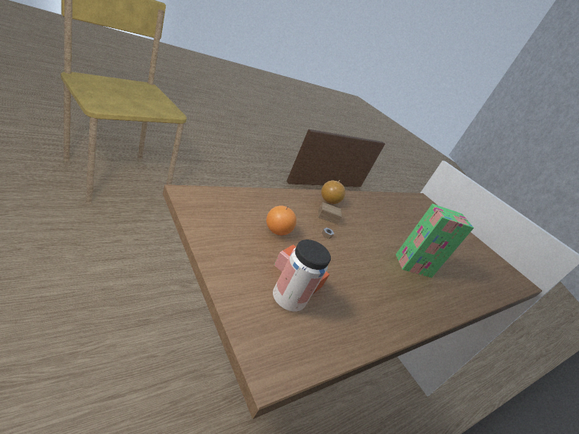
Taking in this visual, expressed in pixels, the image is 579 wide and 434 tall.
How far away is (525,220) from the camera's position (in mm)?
1094

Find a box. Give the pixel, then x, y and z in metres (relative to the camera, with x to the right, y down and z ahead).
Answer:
(433, 241), at (0.345, 0.058, 0.805)

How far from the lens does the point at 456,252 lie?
1051 mm

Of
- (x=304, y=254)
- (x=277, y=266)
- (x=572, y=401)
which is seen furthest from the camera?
(x=277, y=266)

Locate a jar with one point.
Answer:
(301,275)

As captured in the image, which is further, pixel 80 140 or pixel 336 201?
pixel 80 140

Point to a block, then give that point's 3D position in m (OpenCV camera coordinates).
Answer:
(329, 213), at (0.108, -0.011, 0.901)

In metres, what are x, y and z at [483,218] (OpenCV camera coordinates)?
(0.695, 0.004, 1.198)

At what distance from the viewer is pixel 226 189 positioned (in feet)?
2.800

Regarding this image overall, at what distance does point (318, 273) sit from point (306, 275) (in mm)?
21

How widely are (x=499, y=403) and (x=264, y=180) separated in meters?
1.803

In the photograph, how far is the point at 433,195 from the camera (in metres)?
1.353

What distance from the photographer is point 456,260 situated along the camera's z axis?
1012 mm

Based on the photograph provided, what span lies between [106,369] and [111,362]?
2.8cm

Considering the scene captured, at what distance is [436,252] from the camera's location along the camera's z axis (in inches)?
32.55

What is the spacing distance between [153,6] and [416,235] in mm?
1591

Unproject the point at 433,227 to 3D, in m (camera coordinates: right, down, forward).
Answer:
(0.339, 0.025, 0.785)

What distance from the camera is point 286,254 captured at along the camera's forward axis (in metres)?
0.670

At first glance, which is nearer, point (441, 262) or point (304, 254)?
point (304, 254)

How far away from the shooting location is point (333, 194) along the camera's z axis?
963mm
